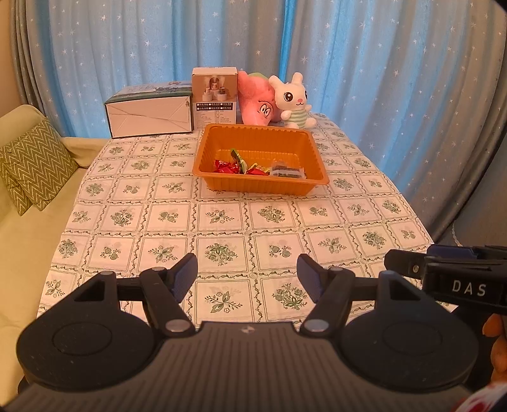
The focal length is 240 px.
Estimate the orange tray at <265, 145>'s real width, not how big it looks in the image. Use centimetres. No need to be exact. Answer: It measures about 28 cm.
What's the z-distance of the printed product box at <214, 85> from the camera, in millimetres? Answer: It's 630 mm away.
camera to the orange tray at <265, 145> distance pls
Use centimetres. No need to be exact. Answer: I'd say 62 cm.
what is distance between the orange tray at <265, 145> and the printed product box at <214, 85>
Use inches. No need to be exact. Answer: Around 9 in.
